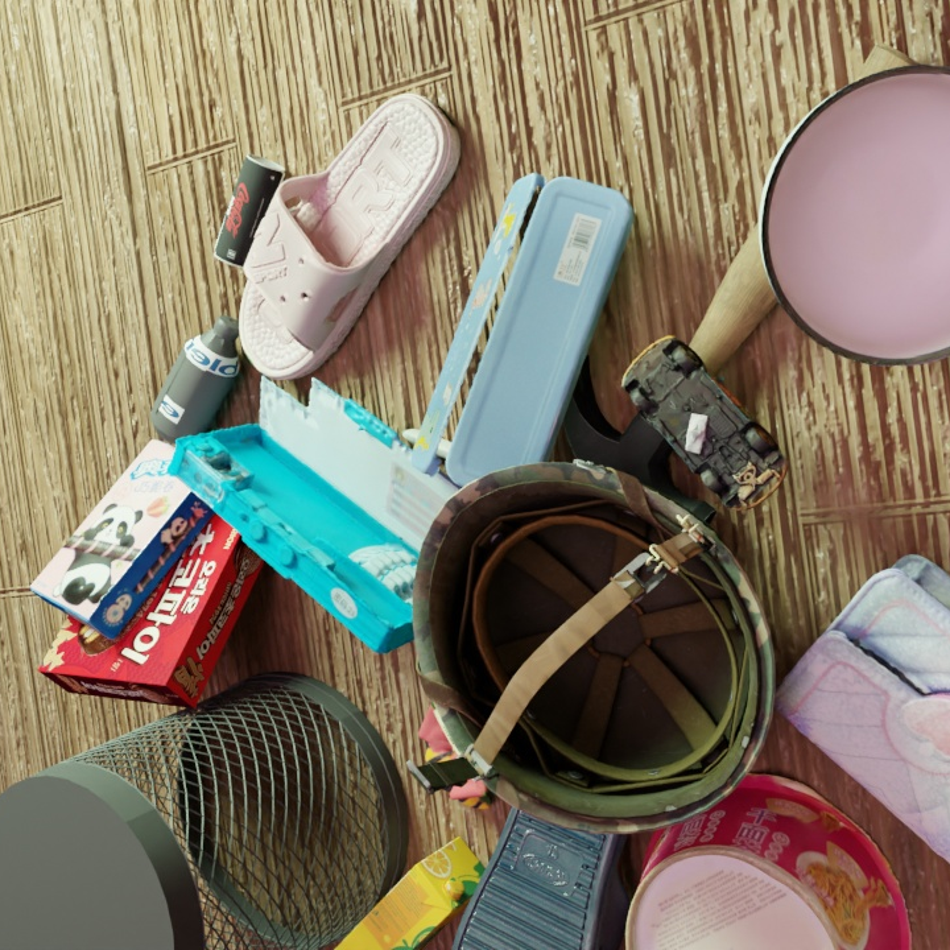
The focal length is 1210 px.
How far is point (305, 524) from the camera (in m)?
0.811
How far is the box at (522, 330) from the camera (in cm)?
77.5
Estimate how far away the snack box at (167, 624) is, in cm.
93.6
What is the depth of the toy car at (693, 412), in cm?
71.5
